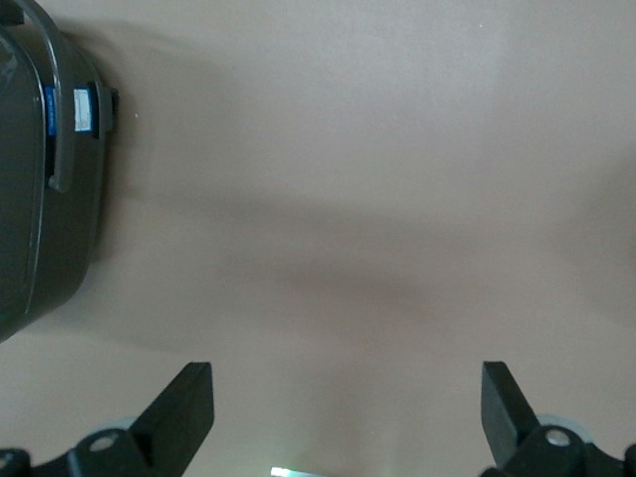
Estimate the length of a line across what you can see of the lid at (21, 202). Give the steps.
True size: about 25.7 cm
Edges: (21, 48), (21, 312)
Size in pixels = 312 - 48 = 264 px
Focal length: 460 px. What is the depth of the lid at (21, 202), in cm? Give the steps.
Distance from the camera = focal length * true size / size in pixels = 460 * 25.7 / 264 = 44.8 cm
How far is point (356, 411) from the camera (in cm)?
64.7
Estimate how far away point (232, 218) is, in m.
0.594
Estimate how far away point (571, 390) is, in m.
0.641
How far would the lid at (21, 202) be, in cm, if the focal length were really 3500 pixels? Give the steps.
Distance from the camera = focal length * true size / size in pixels = 3500 * 25.7 / 264 = 340.7 cm
